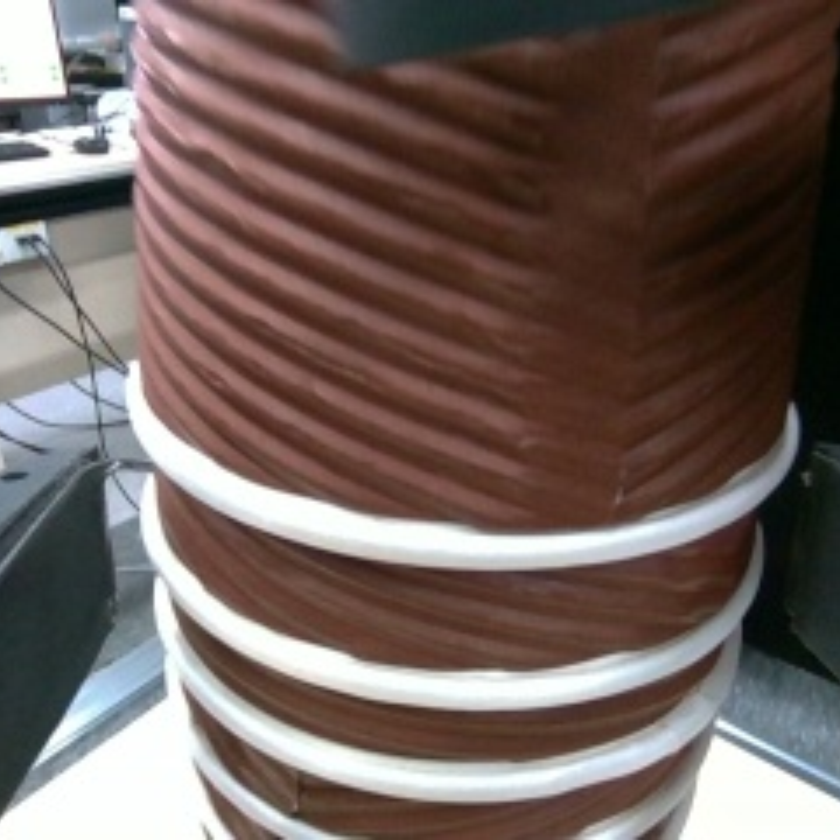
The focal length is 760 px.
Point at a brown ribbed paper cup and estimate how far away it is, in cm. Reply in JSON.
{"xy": [477, 243], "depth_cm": 5.6}
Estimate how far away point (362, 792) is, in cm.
7.5
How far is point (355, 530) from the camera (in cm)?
6.2
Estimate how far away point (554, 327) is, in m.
0.062
